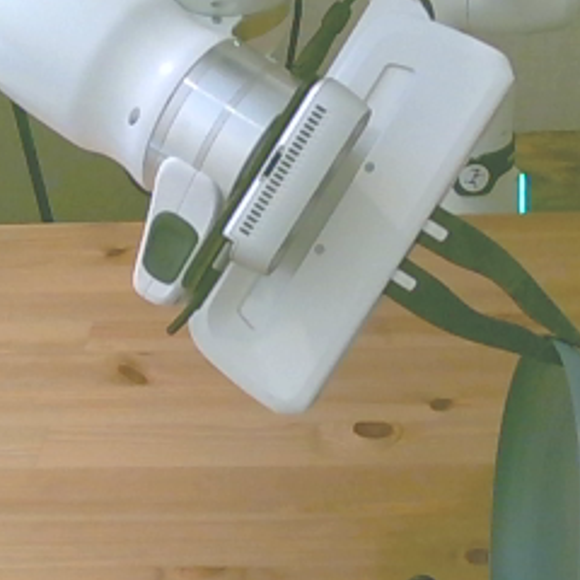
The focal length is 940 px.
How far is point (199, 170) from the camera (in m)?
0.431
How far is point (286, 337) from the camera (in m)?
0.450
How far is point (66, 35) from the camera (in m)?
0.435
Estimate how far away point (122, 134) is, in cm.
44.3
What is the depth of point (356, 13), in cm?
45.7
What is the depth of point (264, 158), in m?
0.437
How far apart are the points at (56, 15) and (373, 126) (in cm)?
15.6
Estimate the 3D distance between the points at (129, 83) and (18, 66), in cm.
5.8
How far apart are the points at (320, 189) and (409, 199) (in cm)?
4.3
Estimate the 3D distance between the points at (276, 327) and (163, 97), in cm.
11.9
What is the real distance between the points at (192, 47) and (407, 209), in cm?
12.6
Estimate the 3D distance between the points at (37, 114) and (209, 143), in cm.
10.0
